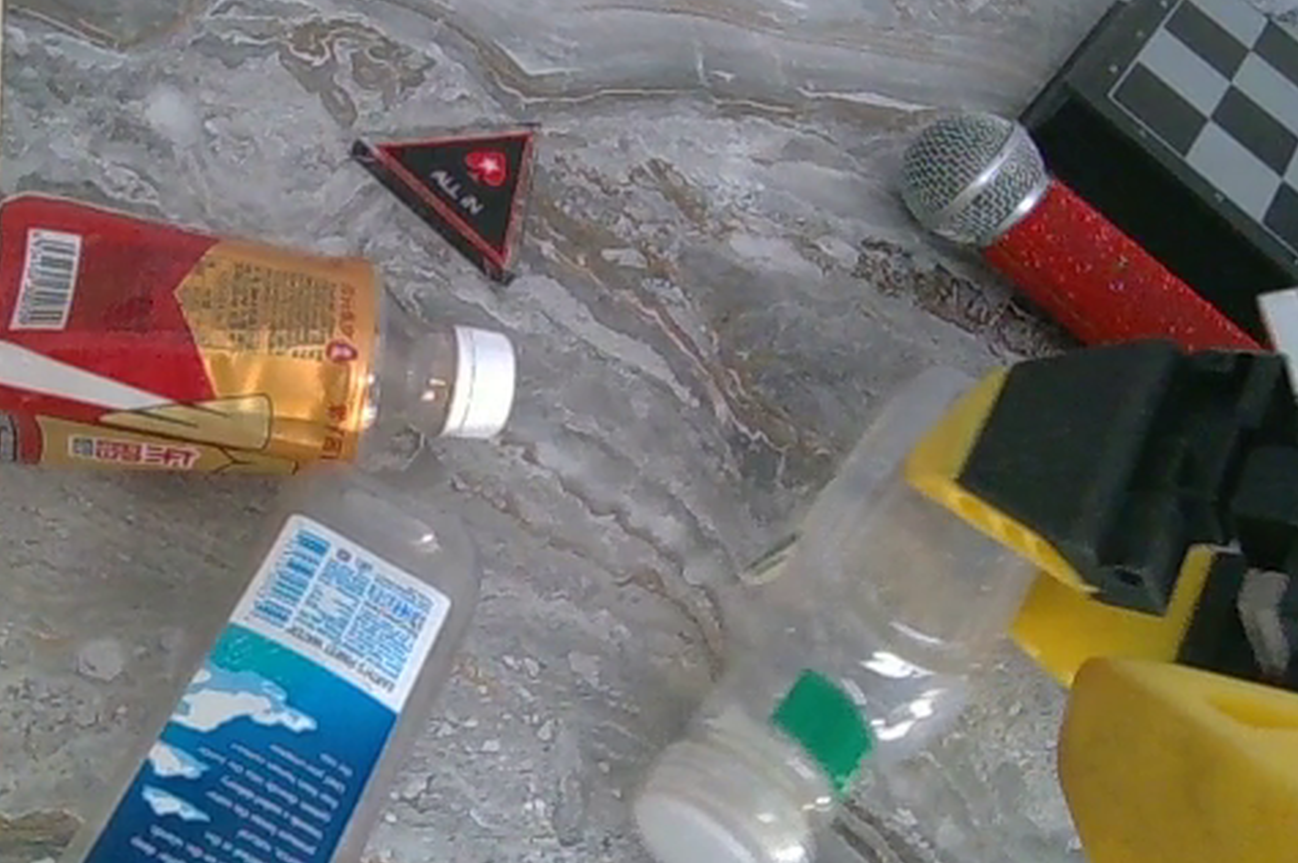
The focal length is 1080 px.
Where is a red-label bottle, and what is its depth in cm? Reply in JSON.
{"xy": [176, 370], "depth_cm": 24.3}
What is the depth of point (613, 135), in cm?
40.2
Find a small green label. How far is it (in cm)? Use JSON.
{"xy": [821, 727], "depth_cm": 24.9}
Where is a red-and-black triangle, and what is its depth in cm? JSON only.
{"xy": [457, 187], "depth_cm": 35.6}
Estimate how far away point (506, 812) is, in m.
0.27
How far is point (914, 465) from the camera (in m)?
0.27
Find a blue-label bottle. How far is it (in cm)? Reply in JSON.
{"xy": [266, 744], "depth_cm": 20.9}
